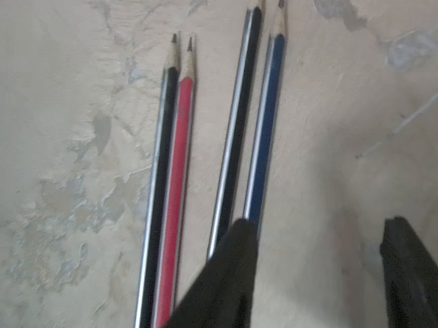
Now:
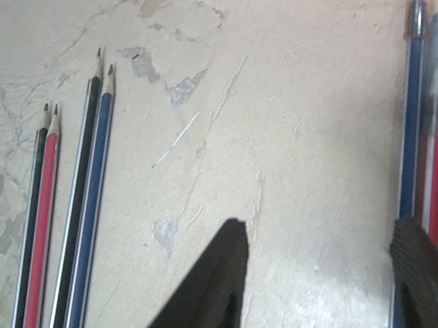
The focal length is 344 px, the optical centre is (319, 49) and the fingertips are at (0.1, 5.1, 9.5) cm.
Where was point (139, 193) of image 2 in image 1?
[331, 191]
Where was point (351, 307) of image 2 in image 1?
out of view
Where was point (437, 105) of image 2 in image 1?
out of view
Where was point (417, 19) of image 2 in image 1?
out of view
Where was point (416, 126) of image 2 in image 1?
out of view
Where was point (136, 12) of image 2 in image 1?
out of view
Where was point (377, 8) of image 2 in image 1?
out of view
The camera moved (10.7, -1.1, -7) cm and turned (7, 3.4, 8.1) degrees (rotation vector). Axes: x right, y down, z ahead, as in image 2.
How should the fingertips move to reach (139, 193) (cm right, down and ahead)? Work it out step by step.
Match in image 1: (331, 191)
Lens distortion: small
Without the rotation = (331, 191) rotated by (-7, -3.4, -8.1) degrees = (335, 241)
Disparity in x = 335 - 139 = 196 px
Pixels from centre = 335 - 319 = 16 px
Depth = (focal length × move right - pixels from centre × move ahead) / disparity = (344 × 10.7 - 16 × (-7)) / 196 = (3680.8 - (-112)) / 196 = 3792.8 / 196 = 19.4 cm
Right of the camera ≈ -10.2 cm
Down from the camera ≈ 7.6 cm
From the fingertips = (right, down, depth) - fingertips = (-10.2, 7.6, 19.4) - (0.1, 5.1, 9.5) = (-10.3, 2.5, 9.9) cm
Between the fingers? no
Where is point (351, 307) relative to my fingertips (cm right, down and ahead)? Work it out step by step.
Match in image 1: out of view, so can't triangulate
Estimated depth ≈ 14.0 cm
Right of the camera ≈ 1.3 cm
Down from the camera ≈ 9.8 cm
From the fingertips = (right, down, depth) - fingertips = (1.3, 9.8, 14.0) - (0.1, 5.1, 9.5) = (1.2, 4.7, 4.5) cm
Between the fingers? no
